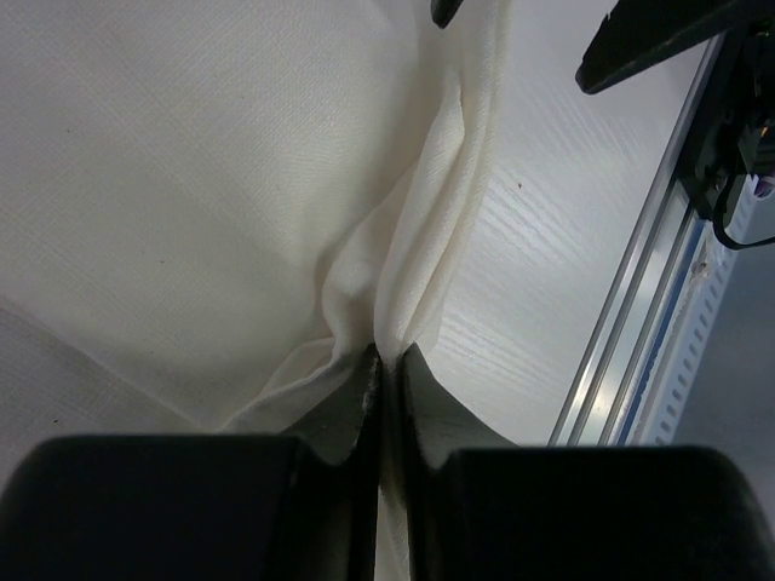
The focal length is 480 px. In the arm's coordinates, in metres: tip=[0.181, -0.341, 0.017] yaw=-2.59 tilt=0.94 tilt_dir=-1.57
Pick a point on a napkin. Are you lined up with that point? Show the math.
Napkin: pixel (182, 183)
Going straight down, the gripper lands at: (372, 346)
Error right in the image ≈ -0.057 m
Error up in the image ≈ 0.050 m
Image right, in the arm's axes = (cos(yaw), sin(yaw)) = (cos(-2.59), sin(-2.59)) = (-0.852, -0.524)
Image up, in the arm's axes = (-sin(yaw), cos(yaw)) = (0.524, -0.852)
Move = error right × image right + error up × image up = -0.057 × (-0.852, -0.524) + 0.050 × (0.524, -0.852) = (0.075, -0.013) m
Target = tip + move = (0.181, -0.341) + (0.075, -0.013) = (0.256, -0.354) m
Distance to move = √(0.075² + (-0.013)²) = 0.076 m
Lined up (within 0.02 m)? 0.076 ≥ 0.02, so no
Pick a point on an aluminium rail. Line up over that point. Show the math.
Aluminium rail: pixel (624, 315)
Going straight down, the gripper lands at: (372, 346)
Error right in the image ≈ 0.165 m
Error up in the image ≈ -0.008 m, ignoring height (the point only appears above the landing spot because of the viewpoint)
Image right, in the arm's axes = (cos(yaw), sin(yaw)) = (cos(-2.59), sin(-2.59)) = (-0.852, -0.524)
Image up, in the arm's axes = (-sin(yaw), cos(yaw)) = (0.524, -0.852)
Move = error right × image right + error up × image up = 0.165 × (-0.852, -0.524) + (-0.008) × (0.524, -0.852) = (-0.145, -0.080) m
Target = tip + move = (0.181, -0.341) + (-0.145, -0.080) = (0.036, -0.421) m
Distance to move = √((-0.145)² + (-0.080)²) = 0.166 m
Already lined up (within 0.02 m)? 0.166 ≥ 0.02, so no
